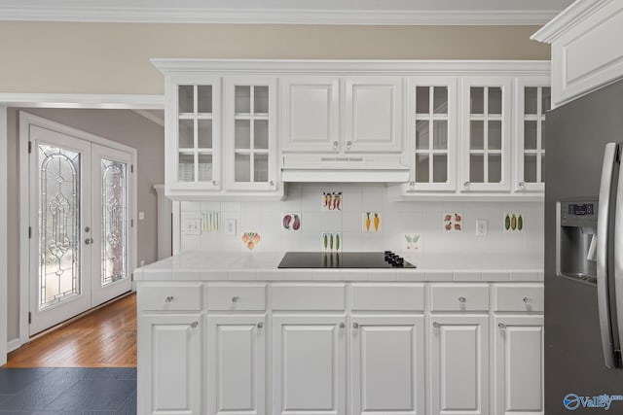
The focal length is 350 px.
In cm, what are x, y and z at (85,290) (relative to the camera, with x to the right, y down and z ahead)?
(-251, 92, 393)

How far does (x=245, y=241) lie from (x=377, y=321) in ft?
3.64

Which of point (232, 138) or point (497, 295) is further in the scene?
point (232, 138)

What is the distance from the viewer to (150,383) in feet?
6.14

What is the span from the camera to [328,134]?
221cm

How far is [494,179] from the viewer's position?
2.23 meters

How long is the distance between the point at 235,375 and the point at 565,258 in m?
1.62

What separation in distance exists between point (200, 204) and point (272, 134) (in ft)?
2.55

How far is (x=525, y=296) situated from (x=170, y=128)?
2257mm

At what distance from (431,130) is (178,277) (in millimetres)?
1728

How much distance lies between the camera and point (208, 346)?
1.88m

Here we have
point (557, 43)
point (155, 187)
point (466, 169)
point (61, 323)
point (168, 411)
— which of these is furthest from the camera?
point (155, 187)

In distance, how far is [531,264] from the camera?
2.05m

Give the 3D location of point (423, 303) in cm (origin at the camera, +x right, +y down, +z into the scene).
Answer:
(60, 51, 188)

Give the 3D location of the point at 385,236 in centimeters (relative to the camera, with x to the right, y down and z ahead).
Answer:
(54, 21, 254)

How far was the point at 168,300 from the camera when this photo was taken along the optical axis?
1.87 meters

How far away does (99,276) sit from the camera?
13.7 feet

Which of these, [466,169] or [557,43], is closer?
[557,43]

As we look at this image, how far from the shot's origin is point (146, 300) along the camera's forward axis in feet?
6.15

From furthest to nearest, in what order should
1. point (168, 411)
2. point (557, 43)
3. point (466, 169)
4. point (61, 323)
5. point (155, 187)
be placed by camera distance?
point (155, 187)
point (61, 323)
point (466, 169)
point (168, 411)
point (557, 43)

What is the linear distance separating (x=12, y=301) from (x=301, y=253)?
8.24ft

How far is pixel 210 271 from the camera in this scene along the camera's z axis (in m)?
1.88
